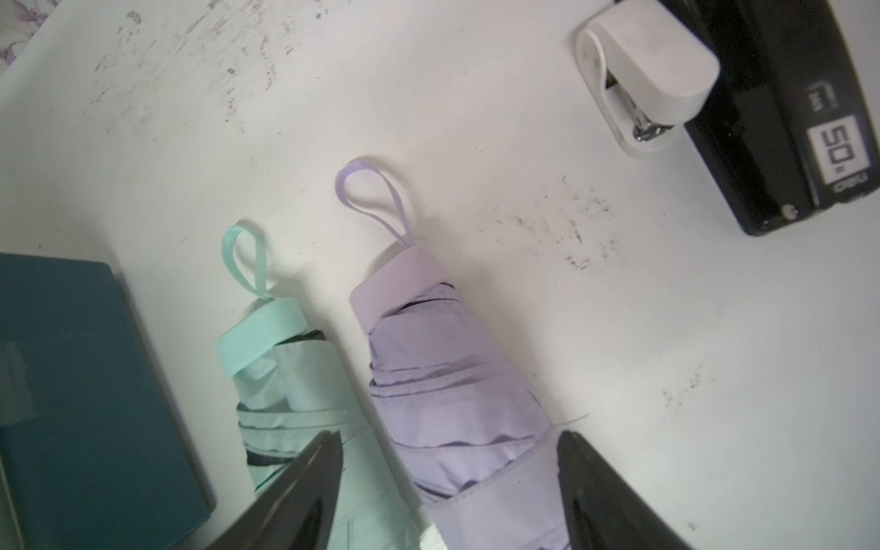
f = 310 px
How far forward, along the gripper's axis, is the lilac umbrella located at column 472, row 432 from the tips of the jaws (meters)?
0.029
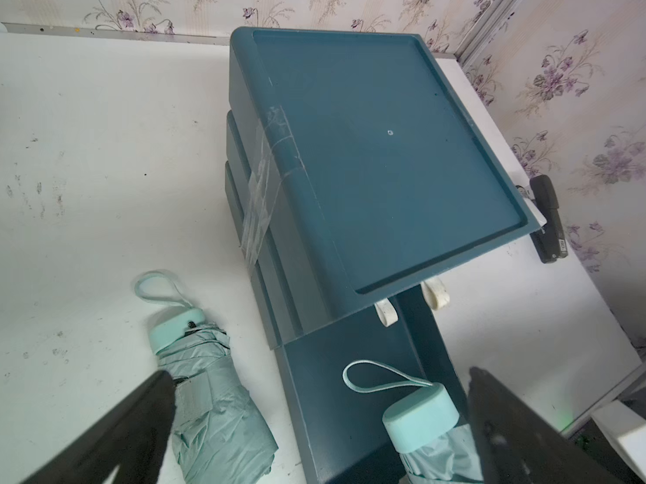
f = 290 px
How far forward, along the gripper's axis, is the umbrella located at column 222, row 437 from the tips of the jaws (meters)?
0.085
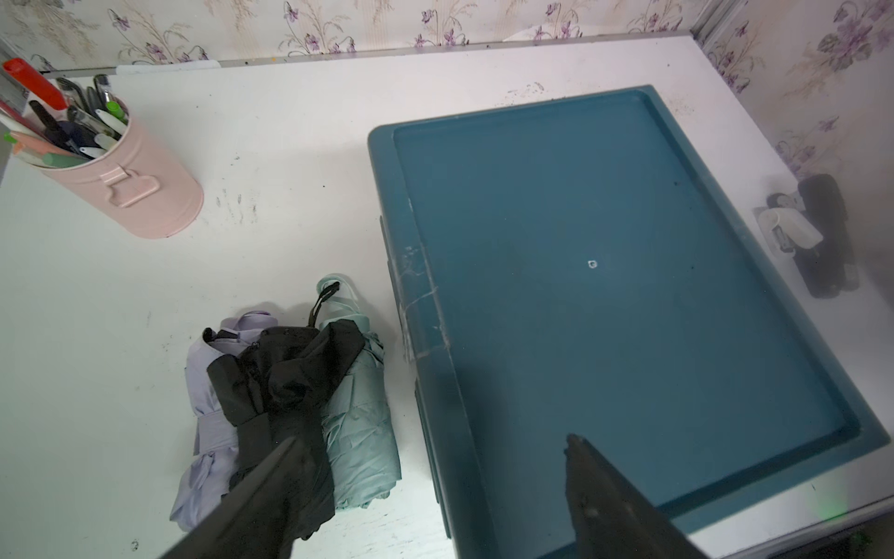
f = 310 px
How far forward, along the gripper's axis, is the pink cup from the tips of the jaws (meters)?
0.257
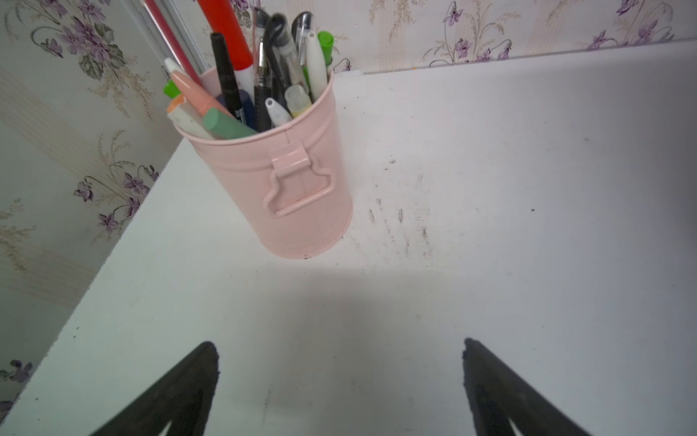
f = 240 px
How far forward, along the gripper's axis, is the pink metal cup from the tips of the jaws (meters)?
0.061
